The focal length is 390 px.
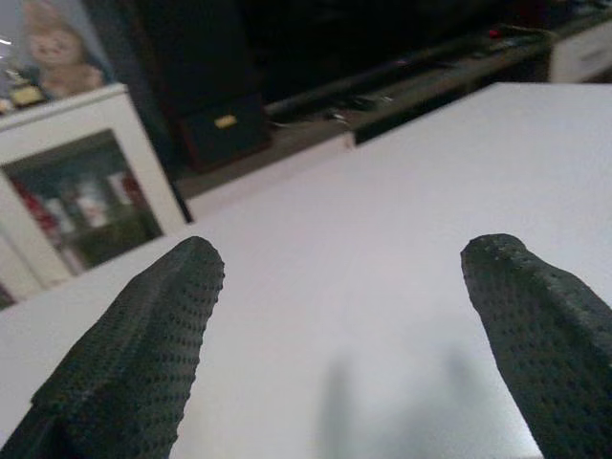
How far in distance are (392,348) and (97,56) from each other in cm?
111.1

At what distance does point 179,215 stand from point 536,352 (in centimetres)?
96.3

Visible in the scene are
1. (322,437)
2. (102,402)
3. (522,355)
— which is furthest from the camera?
(322,437)

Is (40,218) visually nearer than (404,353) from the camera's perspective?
No

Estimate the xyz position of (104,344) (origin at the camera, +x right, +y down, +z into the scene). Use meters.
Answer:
(-0.032, 0.018, 0.061)

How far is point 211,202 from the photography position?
985 mm

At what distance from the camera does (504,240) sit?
8.9 cm

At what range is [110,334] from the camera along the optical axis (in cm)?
6.3

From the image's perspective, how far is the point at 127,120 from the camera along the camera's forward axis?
849 mm

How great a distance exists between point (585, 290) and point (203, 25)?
0.963 metres

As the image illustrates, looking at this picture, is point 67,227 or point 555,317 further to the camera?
point 67,227

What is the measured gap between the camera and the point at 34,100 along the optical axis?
0.933 meters

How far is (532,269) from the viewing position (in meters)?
0.076

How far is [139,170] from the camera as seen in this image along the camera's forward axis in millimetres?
891

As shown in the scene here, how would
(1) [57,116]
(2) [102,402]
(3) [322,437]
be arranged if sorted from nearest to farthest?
(2) [102,402] < (3) [322,437] < (1) [57,116]

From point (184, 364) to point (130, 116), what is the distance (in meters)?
0.899

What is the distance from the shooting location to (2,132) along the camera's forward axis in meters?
0.766

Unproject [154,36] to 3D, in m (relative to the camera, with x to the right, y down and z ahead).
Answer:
(-0.333, -0.416, 0.834)

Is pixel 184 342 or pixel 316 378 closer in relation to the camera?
pixel 184 342

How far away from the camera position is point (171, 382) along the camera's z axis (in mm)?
72

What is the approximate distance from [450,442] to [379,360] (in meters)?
0.065

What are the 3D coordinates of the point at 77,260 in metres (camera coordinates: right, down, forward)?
(-0.547, 0.073, 0.918)

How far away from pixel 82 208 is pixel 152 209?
0.501 feet
